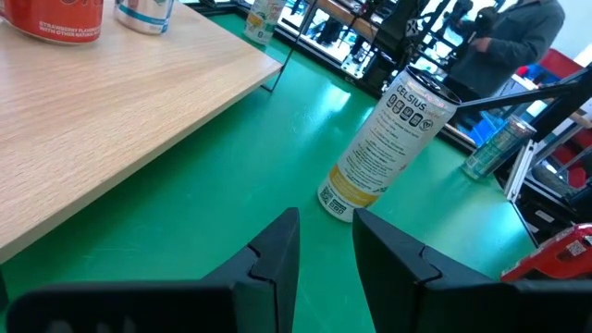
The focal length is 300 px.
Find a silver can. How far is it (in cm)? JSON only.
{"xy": [142, 14], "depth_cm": 30.5}
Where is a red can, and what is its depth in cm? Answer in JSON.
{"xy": [62, 21], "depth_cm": 22.4}
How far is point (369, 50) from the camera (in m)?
0.687
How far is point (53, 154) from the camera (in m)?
0.168
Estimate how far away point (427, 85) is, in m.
0.240
